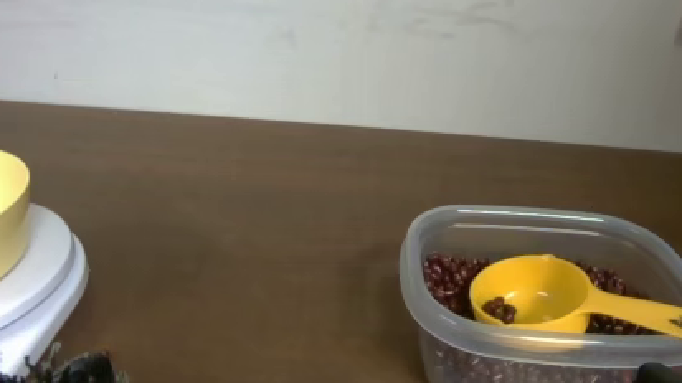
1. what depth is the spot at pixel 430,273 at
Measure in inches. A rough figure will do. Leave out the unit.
12
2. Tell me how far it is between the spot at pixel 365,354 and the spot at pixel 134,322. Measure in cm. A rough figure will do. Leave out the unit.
15
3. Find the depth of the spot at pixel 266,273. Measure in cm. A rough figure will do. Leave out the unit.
39
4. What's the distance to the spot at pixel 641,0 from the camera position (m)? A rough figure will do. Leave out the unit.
0.53
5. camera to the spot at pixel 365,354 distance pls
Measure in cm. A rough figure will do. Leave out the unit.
33
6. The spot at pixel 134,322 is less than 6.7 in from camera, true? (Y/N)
N
